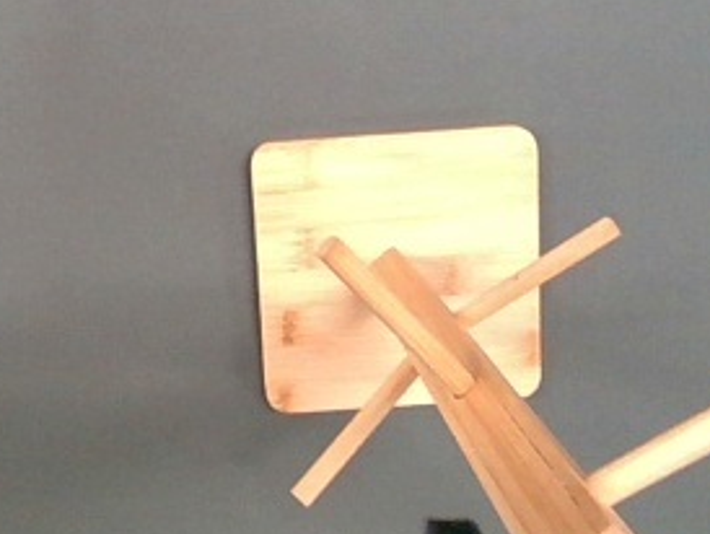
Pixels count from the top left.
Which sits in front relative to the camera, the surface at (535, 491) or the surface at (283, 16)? surface at (535, 491)
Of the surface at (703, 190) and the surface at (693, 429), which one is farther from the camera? surface at (703, 190)
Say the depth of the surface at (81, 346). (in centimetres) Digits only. 58.8
